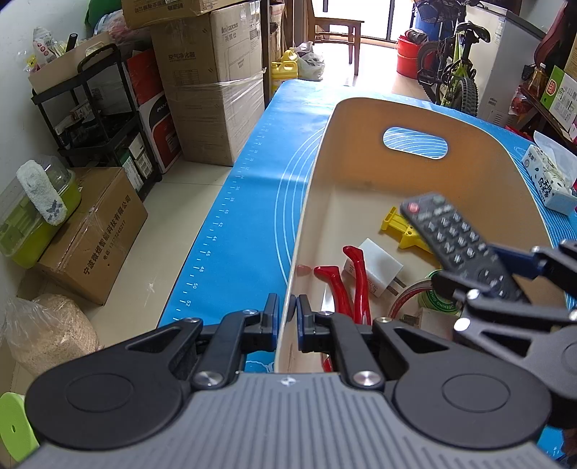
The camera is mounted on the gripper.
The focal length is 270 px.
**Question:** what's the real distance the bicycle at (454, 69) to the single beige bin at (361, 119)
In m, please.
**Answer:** 0.897 m

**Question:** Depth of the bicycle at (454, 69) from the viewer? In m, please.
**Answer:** 0.741 m

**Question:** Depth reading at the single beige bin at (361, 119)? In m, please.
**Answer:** 0.265 m

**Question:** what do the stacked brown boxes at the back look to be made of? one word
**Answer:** Cardboard

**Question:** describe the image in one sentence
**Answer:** A black gripper holds a dark handheld object with rows of buttons over a beige bin of assorted items on a blue surface, in a cluttered room.

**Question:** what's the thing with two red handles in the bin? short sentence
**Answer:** It looks like a hand tool, probably pliers or cutters.

